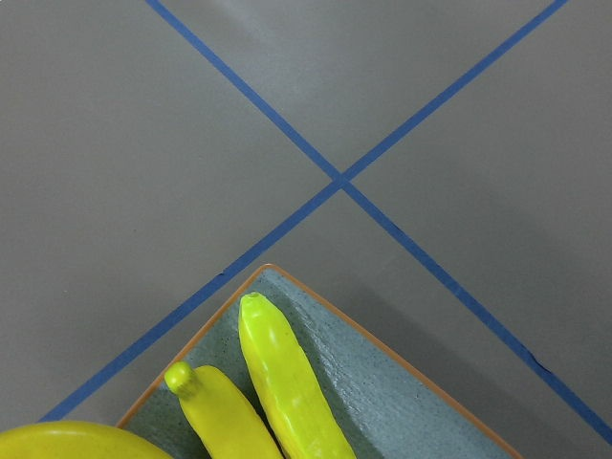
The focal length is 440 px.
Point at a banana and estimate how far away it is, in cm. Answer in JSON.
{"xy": [220, 413], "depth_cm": 24.7}
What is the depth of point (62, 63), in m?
0.444
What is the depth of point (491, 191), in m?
0.405
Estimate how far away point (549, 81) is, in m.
0.455
